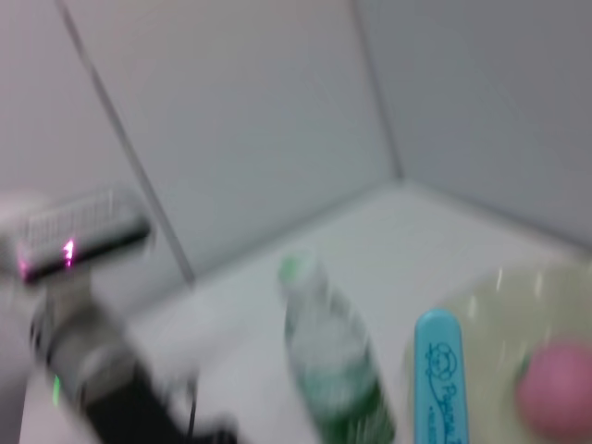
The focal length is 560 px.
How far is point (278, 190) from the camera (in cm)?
85.4
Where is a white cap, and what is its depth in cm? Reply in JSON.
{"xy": [302, 277], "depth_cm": 36.4}
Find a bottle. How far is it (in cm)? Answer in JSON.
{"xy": [327, 342], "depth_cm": 37.8}
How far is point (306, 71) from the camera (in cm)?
80.4
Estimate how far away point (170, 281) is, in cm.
83.8
